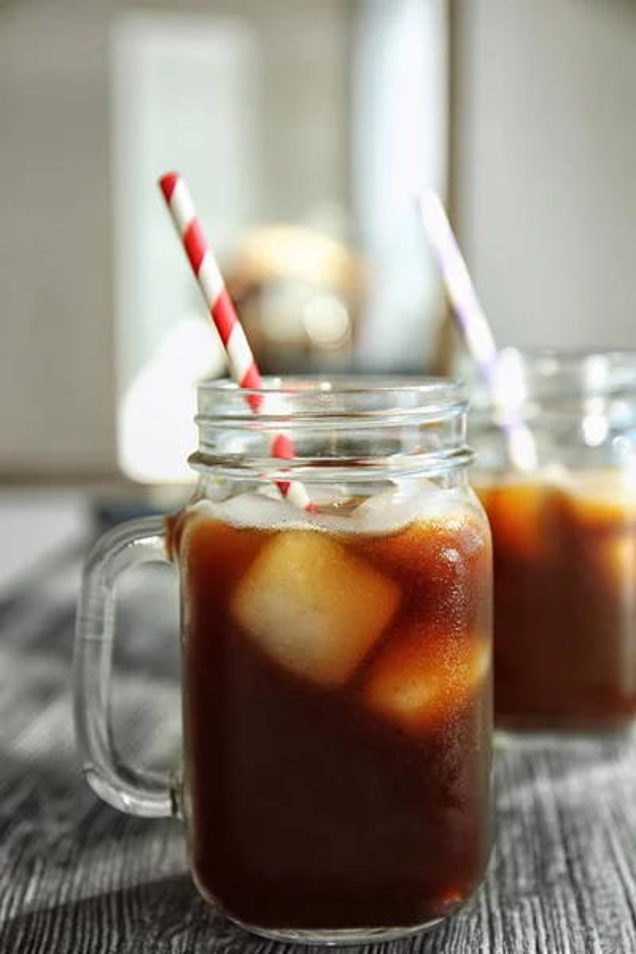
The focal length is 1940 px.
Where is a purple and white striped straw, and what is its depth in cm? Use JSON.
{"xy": [474, 326], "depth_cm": 55.7}
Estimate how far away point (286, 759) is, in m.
0.444
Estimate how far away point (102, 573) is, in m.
0.485
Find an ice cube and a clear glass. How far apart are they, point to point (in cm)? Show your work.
Ice cube: pixel (314, 606), depth ≈ 44.6 cm
Clear glass: pixel (318, 660), depth ≈ 44.4 cm
Gap in the image plane ≈ 1.2 cm
Depth gap = 44.6 - 44.4 = 0.2 cm
Straight-line distance = √(gap in the image plane² + depth gap²) = √(1.2² + 0.2²) = 1.2 cm
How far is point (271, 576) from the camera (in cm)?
44.8
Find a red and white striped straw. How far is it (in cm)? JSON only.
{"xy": [226, 318], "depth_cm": 47.8}
